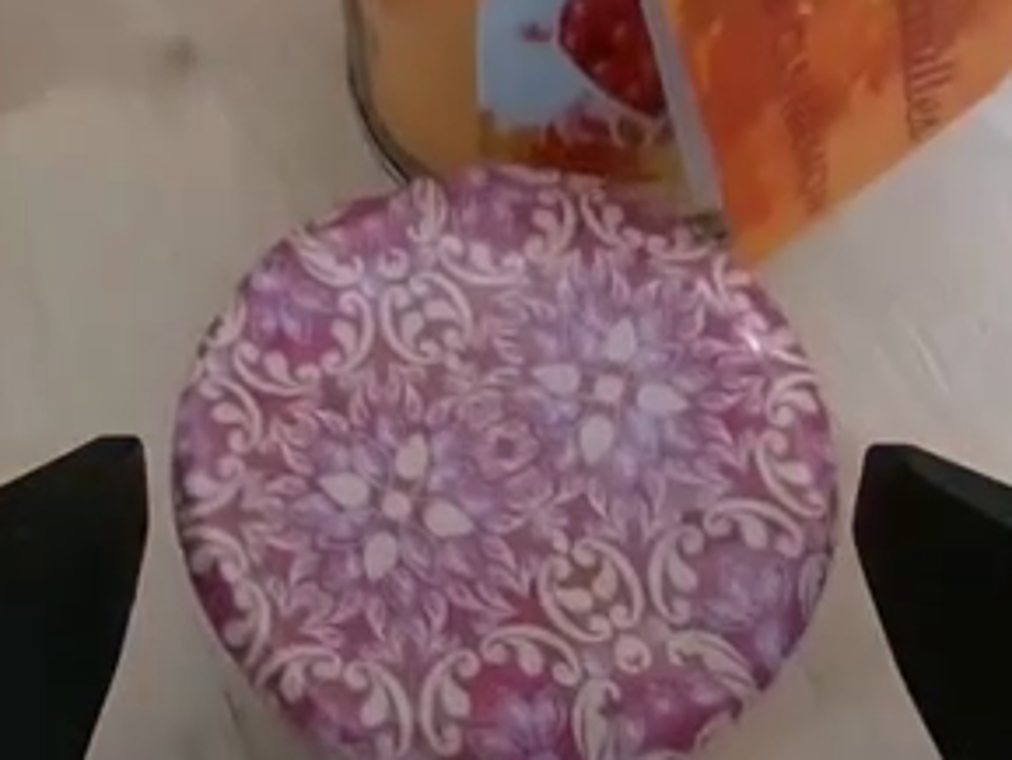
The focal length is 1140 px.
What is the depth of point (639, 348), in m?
0.111
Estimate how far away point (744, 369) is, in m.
0.109
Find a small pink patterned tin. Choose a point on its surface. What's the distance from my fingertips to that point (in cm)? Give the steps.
Where the fingertips would meet: pixel (497, 490), depth ≈ 11.0 cm
Small pink patterned tin: pixel (495, 474), depth ≈ 10.7 cm
Ahead = object depth − fingertip depth = 10.7 − 11.0 = -0.3 cm
Right of the fingertips ≈ 0.0 cm
Down from the fingertips ≈ -0.2 cm
Total distance = √(ahead² + right² + down²) = √((-0.3)² + 0.0² + (-0.2)²) = 0.4 cm
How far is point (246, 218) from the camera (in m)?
0.163
